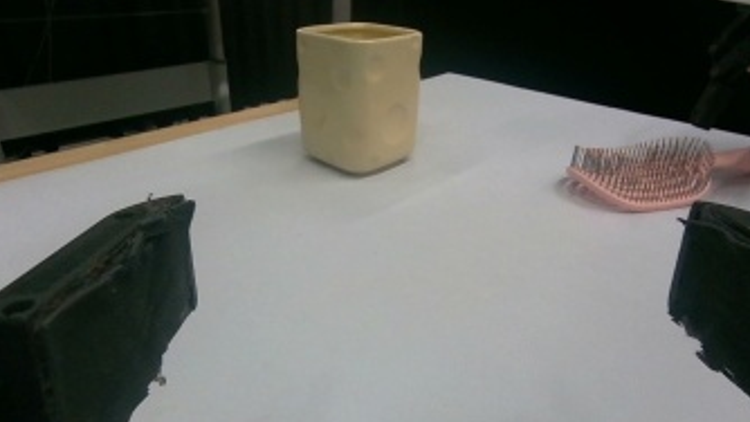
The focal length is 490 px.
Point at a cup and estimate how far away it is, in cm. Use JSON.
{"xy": [358, 57], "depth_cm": 35.5}
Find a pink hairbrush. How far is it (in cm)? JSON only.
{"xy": [650, 176], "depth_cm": 39.0}
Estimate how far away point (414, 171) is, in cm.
42.0
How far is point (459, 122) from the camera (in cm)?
54.5
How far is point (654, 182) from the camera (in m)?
0.385
